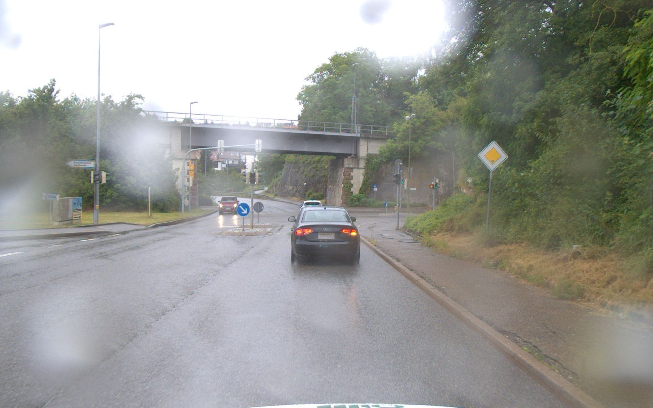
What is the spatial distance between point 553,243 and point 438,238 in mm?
8255

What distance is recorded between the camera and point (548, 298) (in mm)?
8913

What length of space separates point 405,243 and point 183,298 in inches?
500

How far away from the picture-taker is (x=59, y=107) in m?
51.4

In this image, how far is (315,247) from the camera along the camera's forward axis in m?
12.9

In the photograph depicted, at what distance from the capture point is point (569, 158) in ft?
36.7

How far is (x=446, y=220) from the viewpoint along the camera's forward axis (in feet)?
71.4

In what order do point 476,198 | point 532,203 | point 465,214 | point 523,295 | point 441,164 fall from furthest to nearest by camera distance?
1. point 441,164
2. point 476,198
3. point 465,214
4. point 532,203
5. point 523,295

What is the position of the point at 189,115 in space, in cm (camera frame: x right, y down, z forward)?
(-1532, -880, 5931)

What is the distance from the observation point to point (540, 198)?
13.3m

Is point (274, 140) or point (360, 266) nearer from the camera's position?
point (360, 266)

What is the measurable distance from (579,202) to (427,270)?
3.34m

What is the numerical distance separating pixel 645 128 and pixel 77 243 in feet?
58.8

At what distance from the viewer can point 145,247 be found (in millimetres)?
17940

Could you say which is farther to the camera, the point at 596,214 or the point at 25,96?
the point at 25,96

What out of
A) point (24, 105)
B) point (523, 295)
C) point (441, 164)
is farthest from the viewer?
point (441, 164)

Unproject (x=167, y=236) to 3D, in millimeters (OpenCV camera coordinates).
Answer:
(-7056, 1464, 23626)

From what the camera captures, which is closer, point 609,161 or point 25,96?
point 609,161

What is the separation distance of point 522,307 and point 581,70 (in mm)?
9372

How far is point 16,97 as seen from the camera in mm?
49535

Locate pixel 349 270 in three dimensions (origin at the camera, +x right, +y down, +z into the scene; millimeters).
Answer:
(421, 1544, 12810)

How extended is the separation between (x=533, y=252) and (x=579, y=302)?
4.49m

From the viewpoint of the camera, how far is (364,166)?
64504 millimetres
